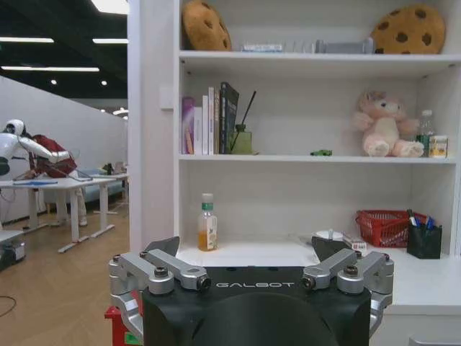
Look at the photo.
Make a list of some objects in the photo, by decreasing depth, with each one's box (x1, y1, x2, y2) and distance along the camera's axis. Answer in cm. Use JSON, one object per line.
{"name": "pink teddy bear", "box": [354, 92, 424, 157], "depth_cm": 110.1}
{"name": "small jar", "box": [231, 124, 253, 154], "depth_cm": 108.9}
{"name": "clear water bottle", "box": [416, 110, 435, 157], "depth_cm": 107.2}
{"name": "green toy car", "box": [310, 149, 333, 156], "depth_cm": 107.1}
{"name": "red plastic basket", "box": [356, 210, 426, 248], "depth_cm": 106.1}
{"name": "book", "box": [220, 82, 239, 154], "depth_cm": 105.5}
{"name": "cookie shaped pillow", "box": [371, 4, 446, 54], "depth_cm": 104.1}
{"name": "book", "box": [193, 107, 202, 155], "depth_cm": 102.6}
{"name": "book", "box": [182, 97, 195, 154], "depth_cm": 102.5}
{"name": "book", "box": [202, 95, 209, 155], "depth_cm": 102.4}
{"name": "small jar", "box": [429, 136, 448, 159], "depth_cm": 101.9}
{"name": "book", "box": [214, 88, 220, 154], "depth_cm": 101.9}
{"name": "orange juice bottle", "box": [198, 193, 217, 252], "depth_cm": 101.0}
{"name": "book", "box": [208, 86, 215, 155], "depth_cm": 101.0}
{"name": "black pen holder", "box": [407, 224, 442, 259], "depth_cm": 96.1}
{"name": "cookie shaped pillow", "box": [182, 0, 232, 50], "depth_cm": 95.1}

